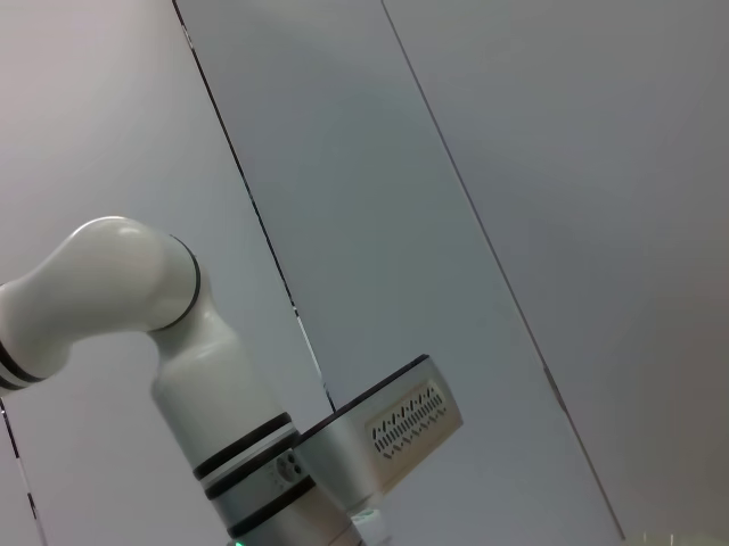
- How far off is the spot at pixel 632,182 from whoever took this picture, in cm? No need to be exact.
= 60
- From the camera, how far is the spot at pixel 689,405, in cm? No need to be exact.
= 60
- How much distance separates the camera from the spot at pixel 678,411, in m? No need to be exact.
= 0.61
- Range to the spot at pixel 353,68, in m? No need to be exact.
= 0.85
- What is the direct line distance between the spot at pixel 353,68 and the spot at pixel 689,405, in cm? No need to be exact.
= 53
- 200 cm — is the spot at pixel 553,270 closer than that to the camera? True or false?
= true
